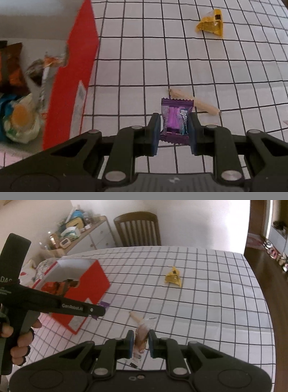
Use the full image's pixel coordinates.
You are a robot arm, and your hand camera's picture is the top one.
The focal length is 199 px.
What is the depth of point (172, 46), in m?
0.337
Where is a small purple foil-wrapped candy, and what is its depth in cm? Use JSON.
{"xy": [175, 119], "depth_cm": 15.5}
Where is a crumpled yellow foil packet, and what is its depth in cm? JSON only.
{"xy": [211, 24], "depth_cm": 34.5}
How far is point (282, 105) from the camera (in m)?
0.316
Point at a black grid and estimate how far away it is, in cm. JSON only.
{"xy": [242, 63], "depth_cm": 34.6}
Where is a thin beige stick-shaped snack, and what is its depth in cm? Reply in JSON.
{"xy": [202, 104], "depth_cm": 28.6}
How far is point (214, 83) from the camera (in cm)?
31.5
